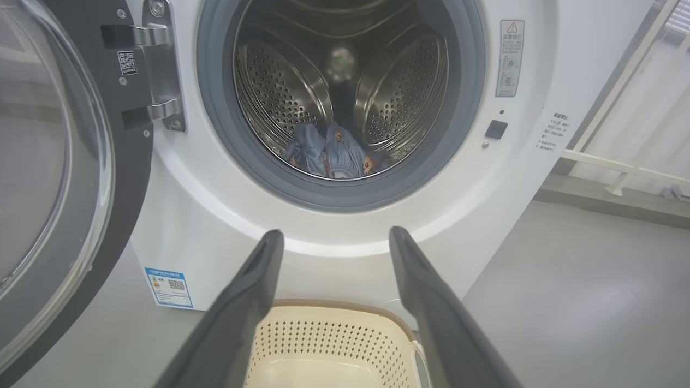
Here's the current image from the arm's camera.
[request] Quick one: depth of the small QR tag at (127,62)?
[reply] 215 mm
[request] Pixel (466,267) or pixel (613,113): which one is farther away from the camera?
[reply] pixel (613,113)
[request] I need the actual distance from the small QR tag at (127,62) to pixel (135,18), not the on-screen one.
[reply] 52 mm
[request] depth from camera for pixel (288,275)
[reply] 433 mm
[request] Determine the distance from pixel (565,239) to pixel (613,113).
[reply] 647 mm
